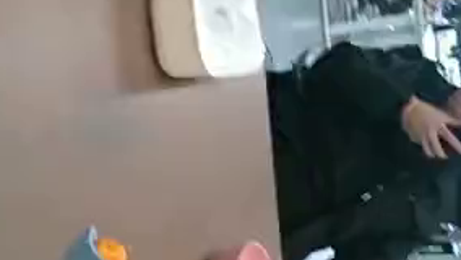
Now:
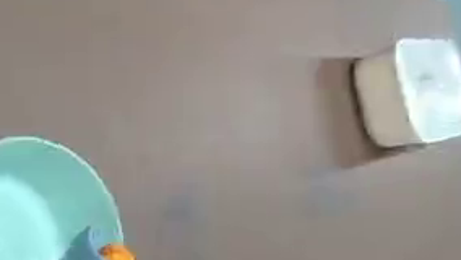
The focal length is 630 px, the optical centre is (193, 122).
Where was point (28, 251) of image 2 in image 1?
out of view
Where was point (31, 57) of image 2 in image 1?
out of view
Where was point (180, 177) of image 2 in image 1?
out of view
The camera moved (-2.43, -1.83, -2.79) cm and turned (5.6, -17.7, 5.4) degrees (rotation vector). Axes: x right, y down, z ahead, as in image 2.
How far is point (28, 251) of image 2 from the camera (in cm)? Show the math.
Same point in image 1: out of view, so can't triangulate
Depth by eye ≈ 37.0 cm
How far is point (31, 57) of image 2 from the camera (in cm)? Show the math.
Same point in image 1: out of view, so can't triangulate
Depth by eye ≈ 40.2 cm
